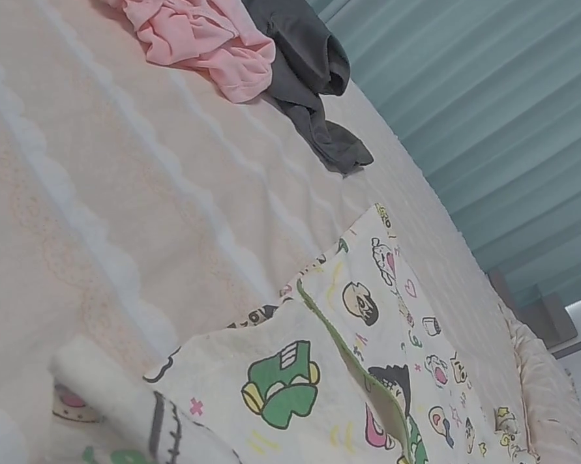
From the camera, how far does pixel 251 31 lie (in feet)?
1.106

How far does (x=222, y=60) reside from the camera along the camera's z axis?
306 millimetres

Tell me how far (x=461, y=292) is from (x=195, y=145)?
631 millimetres

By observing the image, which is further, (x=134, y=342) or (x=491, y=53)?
(x=491, y=53)

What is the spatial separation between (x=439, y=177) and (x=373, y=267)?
1346mm

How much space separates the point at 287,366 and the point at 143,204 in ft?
0.364

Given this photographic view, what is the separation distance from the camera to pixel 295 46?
413 mm

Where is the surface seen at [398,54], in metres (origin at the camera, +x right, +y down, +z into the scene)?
(0.462, -0.757, 1.381)

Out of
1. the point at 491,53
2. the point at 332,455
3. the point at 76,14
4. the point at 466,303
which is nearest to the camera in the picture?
the point at 332,455

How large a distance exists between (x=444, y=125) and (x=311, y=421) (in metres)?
1.525

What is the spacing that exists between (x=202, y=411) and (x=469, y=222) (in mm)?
1649

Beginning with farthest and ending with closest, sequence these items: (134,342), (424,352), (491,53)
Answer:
(491,53) → (424,352) → (134,342)

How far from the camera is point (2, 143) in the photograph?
123 mm

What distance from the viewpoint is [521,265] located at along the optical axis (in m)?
1.507

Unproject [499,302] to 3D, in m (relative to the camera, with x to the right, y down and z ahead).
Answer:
(0.774, 0.225, 1.141)

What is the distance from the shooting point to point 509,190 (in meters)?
1.412

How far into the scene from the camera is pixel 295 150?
362mm

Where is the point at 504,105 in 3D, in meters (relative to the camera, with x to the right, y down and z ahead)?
(0.890, -0.554, 1.309)

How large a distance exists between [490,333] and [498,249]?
0.950 meters

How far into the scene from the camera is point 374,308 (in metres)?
0.278

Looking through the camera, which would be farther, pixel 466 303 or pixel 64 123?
pixel 466 303

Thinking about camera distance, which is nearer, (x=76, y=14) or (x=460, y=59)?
(x=76, y=14)

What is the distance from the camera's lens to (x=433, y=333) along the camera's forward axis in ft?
1.233
